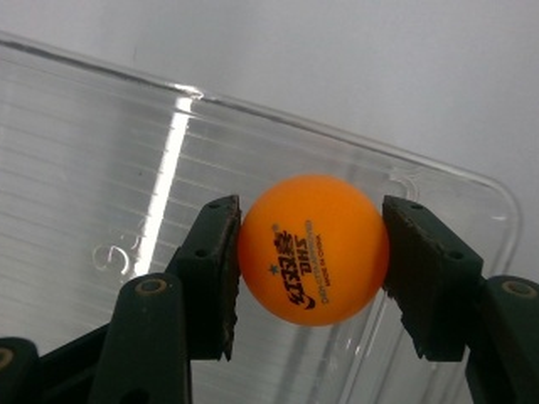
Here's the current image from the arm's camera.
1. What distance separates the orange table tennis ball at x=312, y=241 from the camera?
Close to 3.0 in.
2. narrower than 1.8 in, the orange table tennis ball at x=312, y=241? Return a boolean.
True
